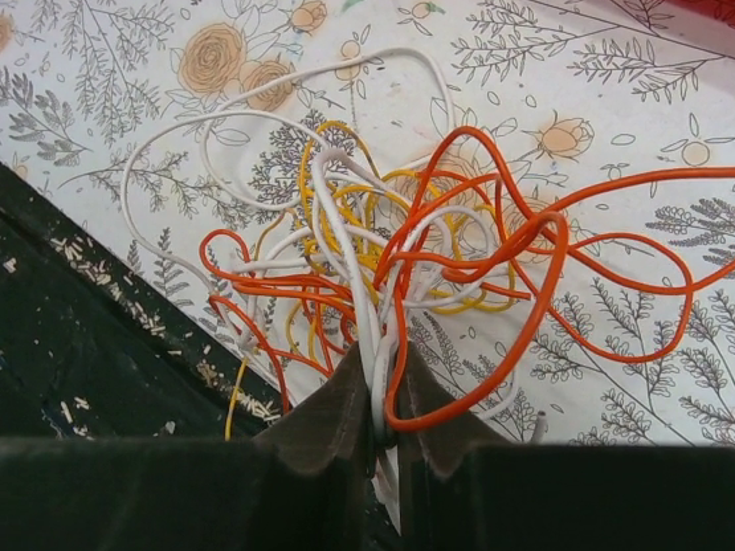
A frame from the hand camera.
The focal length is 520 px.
Q: depth from camera for pixel (x=372, y=439)
Give it in inches. Reply in plain English.
A: In camera coordinates, pixel (x=372, y=439) has a depth of 4.2 in.
Q: distance camera pixel (x=17, y=252)
Give it in inches. Reply in plain English.
A: The distance from the camera to pixel (x=17, y=252) is 12.3 in.
Q: Estimate the distance between the camera and pixel (x=485, y=360). Give it in inches. Reply in plain English.
A: From where the picture was taken, pixel (x=485, y=360) is about 7.9 in away.
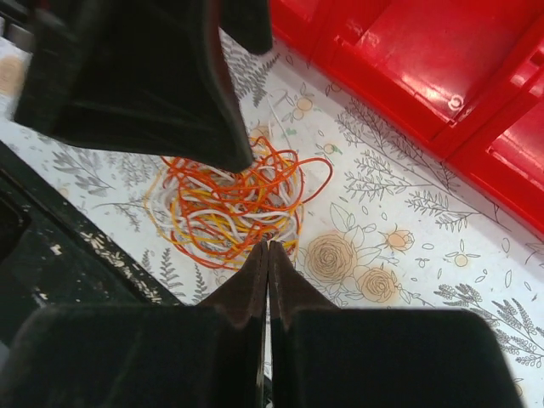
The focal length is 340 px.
Q: depth from camera for pixel (x=36, y=18)
Give it in inches. Reply in plain English.
A: In camera coordinates, pixel (x=36, y=18) has a depth of 2.7 in.
Q: distance camera pixel (x=155, y=231)
Give it in inches. Reply in plain English.
A: The distance from the camera to pixel (x=155, y=231) is 11.5 in.
Q: Estimate the distance between the camera and pixel (x=175, y=68). Give it in inches. Reply in plain English.
A: From where the picture was taken, pixel (x=175, y=68) is about 3.8 in away.
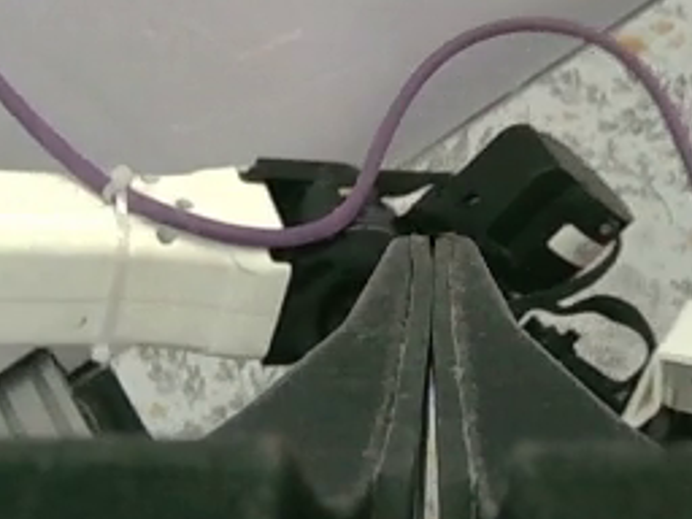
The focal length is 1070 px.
Q: depth from camera for pixel (x=612, y=25)
Give it in inches. Reply in plain English.
A: In camera coordinates, pixel (x=612, y=25) has a depth of 38.5 in.
Q: distance camera pixel (x=179, y=339)
Give it in inches. Reply in plain English.
A: The distance from the camera to pixel (x=179, y=339) is 16.0 in.
Q: Estimate the distance between the camera and pixel (x=452, y=287). Give it in inches. Reply in plain English.
A: From where the picture was taken, pixel (x=452, y=287) is about 4.8 in away.
